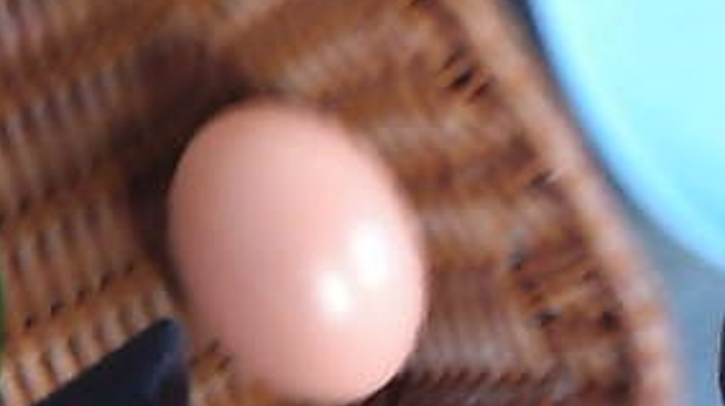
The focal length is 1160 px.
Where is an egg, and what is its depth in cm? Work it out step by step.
Pixel: (294, 238)
Edge pixels: (184, 153), (412, 349)
Size in pixels = sqrt((412 - 184)**2 + (349 - 153)**2) = 301 px
Physical size ~ 5.7 cm
Depth = focal length * physical size / size in pixels = 1160 * 5.7 / 301 = 22.0 cm
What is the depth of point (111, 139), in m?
0.235
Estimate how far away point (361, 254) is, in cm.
21.3
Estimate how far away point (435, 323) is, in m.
0.246
